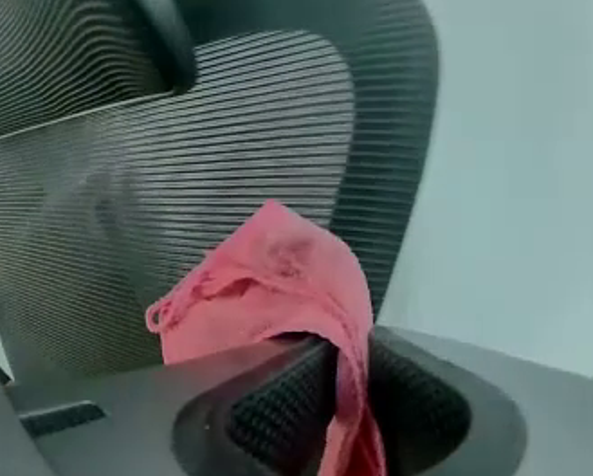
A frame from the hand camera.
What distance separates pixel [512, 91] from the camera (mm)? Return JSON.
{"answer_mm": 100}
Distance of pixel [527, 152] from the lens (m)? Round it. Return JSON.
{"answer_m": 0.11}
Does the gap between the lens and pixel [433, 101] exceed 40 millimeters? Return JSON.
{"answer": true}
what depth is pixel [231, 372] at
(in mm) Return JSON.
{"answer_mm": 79}
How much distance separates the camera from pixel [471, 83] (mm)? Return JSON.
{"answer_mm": 106}
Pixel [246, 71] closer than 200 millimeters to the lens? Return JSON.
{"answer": true}
